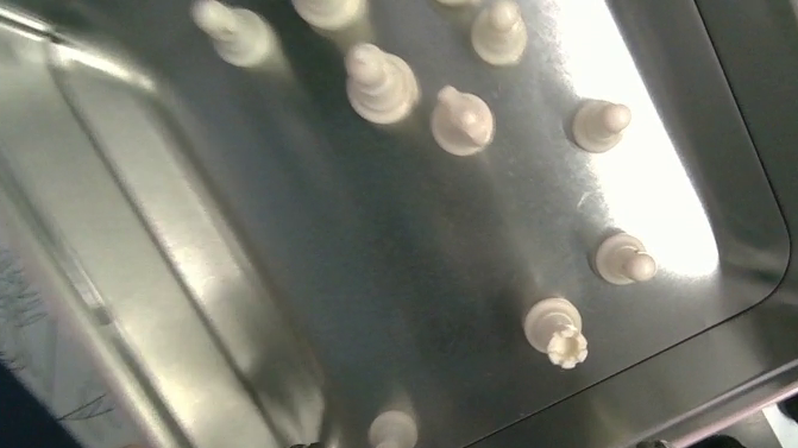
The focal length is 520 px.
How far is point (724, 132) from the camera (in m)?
0.16
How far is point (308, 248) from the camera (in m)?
0.16
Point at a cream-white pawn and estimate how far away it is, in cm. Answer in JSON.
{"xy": [602, 121], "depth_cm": 14.5}
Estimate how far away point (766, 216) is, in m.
0.16
